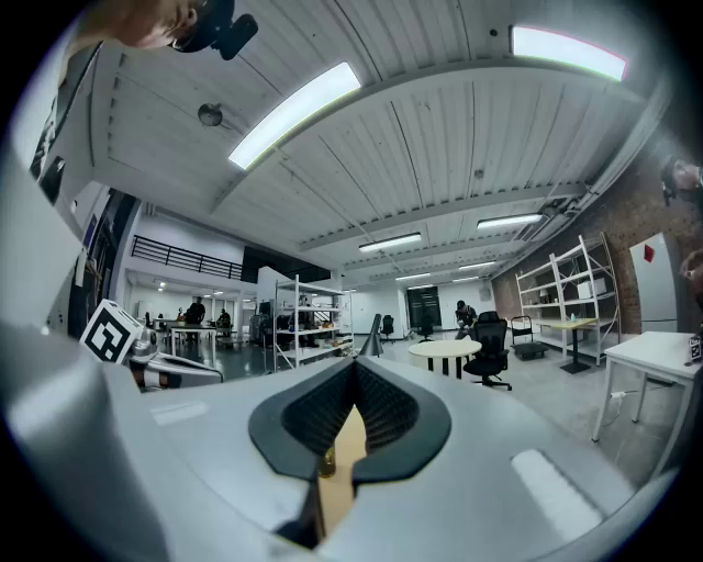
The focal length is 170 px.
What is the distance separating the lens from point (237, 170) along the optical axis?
1442 millimetres

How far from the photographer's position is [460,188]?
1.908m

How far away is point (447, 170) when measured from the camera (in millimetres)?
1643

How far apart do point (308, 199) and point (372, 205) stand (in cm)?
94.0

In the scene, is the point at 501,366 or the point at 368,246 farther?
the point at 368,246

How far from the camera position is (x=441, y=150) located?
1.381 m

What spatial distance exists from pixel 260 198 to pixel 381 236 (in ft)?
7.375

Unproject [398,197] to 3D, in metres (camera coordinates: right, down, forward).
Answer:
(0.584, -1.122, 2.166)

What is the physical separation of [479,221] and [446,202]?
1.948ft

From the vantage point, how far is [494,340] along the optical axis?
1752 millimetres

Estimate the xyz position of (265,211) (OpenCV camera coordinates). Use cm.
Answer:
(-138.9, -99.8, 224.5)

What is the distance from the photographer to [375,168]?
1.676 metres

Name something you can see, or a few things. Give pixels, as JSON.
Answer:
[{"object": "cup", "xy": [326, 464]}]

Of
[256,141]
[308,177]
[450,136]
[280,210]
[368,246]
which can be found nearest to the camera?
[256,141]

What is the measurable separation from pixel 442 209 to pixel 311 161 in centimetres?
191.7

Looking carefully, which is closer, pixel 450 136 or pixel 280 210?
pixel 450 136

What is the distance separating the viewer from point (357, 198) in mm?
2167

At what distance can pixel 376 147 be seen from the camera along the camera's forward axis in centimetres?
140.2
